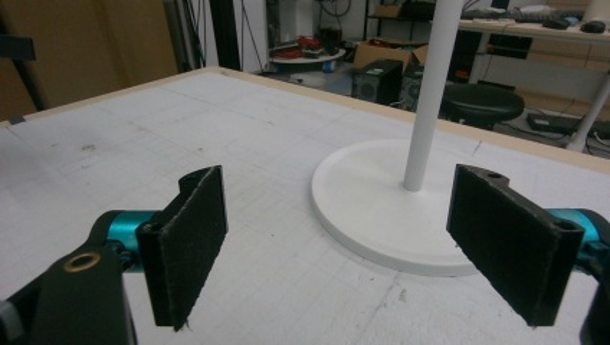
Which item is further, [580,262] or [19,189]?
[19,189]

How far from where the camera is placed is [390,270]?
0.804ft

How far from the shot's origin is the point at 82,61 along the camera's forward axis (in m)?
1.609

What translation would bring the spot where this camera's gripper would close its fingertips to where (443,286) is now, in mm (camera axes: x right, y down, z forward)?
(96, 77, 120)

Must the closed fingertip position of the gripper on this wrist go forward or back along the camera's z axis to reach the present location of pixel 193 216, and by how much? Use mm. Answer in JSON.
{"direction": "back", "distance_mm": 31}

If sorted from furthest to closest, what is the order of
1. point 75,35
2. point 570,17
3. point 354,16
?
1. point 354,16
2. point 75,35
3. point 570,17

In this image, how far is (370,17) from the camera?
9.923 ft

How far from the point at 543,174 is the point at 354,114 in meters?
0.263

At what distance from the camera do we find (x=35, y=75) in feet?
4.892

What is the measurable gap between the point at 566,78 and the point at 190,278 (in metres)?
1.960

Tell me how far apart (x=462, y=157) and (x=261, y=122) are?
28.4 cm

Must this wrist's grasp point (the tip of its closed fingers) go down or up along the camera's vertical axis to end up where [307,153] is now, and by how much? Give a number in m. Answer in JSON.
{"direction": "up", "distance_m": 0.034}

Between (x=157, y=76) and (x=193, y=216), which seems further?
(x=157, y=76)

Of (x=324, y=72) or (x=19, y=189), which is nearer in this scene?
(x=19, y=189)

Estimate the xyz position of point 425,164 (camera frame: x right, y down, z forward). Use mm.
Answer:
(116, -8, 300)

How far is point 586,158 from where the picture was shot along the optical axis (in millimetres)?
394

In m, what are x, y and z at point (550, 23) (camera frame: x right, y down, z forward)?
(0.949, -0.577, 1.194)

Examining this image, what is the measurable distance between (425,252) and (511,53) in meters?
1.866

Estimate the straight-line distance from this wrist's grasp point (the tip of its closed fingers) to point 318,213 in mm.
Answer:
182

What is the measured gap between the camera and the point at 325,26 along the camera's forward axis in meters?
3.512

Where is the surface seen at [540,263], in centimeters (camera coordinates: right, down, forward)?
(4.9, 1.9, 6.4)

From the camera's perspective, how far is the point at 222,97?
58.5cm

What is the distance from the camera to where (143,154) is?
40.6 cm

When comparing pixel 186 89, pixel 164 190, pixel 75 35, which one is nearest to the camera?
pixel 164 190

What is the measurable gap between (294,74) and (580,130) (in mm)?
2198

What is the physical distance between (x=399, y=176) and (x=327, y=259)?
0.439 feet

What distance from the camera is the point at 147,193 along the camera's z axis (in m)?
0.334
